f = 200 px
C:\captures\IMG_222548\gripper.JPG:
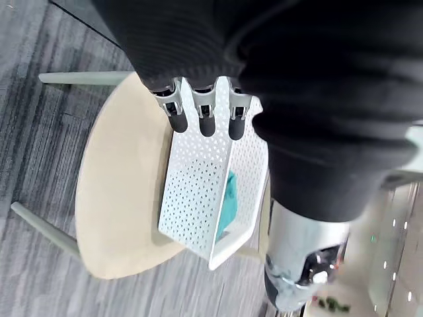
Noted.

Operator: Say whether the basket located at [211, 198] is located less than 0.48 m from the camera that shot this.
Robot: yes
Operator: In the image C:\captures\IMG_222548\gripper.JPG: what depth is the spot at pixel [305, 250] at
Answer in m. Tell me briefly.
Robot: Roughly 0.074 m from the viewpoint.
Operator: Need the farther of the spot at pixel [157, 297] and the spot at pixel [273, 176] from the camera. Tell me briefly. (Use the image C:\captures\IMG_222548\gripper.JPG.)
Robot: The spot at pixel [157, 297] is farther.
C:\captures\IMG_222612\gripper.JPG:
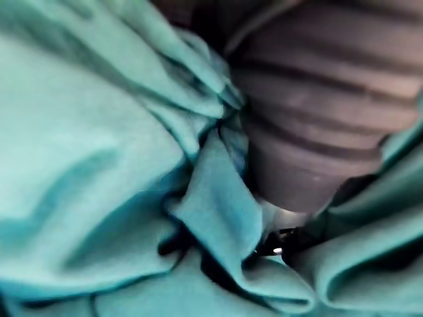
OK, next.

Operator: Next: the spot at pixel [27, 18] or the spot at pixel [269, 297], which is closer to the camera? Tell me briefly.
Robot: The spot at pixel [27, 18], by the look of it.
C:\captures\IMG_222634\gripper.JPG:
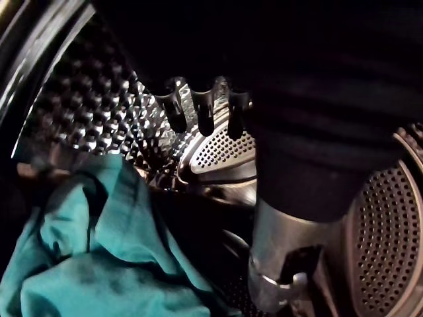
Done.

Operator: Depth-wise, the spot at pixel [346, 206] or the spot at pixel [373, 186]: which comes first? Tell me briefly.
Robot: The closer one is the spot at pixel [346, 206].
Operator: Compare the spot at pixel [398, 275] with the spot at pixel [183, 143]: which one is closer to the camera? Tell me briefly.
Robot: The spot at pixel [398, 275] is closer to the camera.
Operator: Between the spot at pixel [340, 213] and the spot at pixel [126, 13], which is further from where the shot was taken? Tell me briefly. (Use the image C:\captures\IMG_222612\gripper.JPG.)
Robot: My answer is the spot at pixel [340, 213].
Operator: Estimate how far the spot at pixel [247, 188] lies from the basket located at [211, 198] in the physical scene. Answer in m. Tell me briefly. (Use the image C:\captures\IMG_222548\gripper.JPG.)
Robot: That's roughly 0.216 m.
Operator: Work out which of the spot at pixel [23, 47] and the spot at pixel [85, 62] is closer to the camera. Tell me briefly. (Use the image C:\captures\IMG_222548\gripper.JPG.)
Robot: Pretty sure it's the spot at pixel [23, 47].
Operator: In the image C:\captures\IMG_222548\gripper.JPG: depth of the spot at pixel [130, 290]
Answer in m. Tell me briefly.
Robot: Around 0.927 m.
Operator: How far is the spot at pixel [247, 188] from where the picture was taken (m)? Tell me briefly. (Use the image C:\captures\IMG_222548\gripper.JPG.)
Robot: That's 0.541 m.
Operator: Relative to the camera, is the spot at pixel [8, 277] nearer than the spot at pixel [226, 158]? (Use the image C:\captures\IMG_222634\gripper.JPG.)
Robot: yes
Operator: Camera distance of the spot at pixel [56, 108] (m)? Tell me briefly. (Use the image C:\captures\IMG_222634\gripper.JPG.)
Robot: It's roughly 0.198 m from the lens.
